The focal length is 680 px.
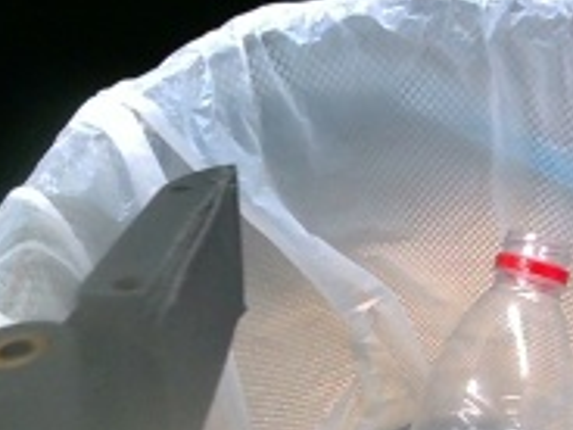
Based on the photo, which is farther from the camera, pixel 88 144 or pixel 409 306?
pixel 409 306

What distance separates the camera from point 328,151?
0.27 m

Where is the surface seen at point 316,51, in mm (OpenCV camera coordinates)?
(12, -61, 250)

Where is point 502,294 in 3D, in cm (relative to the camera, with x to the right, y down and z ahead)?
(9.2, 3.4, 28.1)

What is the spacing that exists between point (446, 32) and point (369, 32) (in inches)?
1.16

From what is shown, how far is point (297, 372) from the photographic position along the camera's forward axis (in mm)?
332

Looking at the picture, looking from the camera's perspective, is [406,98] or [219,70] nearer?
[219,70]

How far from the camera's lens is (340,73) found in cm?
25.7

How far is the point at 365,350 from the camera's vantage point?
1.112 feet

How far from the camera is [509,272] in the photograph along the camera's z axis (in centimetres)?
28.1

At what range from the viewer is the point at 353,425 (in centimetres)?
36.5

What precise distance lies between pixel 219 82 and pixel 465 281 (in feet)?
0.49

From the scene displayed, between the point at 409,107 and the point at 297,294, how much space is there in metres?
0.10

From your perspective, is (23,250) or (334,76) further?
(334,76)

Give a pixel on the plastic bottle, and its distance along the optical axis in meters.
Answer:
(502, 406), 0.269 meters

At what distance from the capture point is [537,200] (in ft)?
0.91

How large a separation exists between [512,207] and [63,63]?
92.3 cm

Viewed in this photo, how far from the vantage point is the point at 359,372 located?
0.35 m
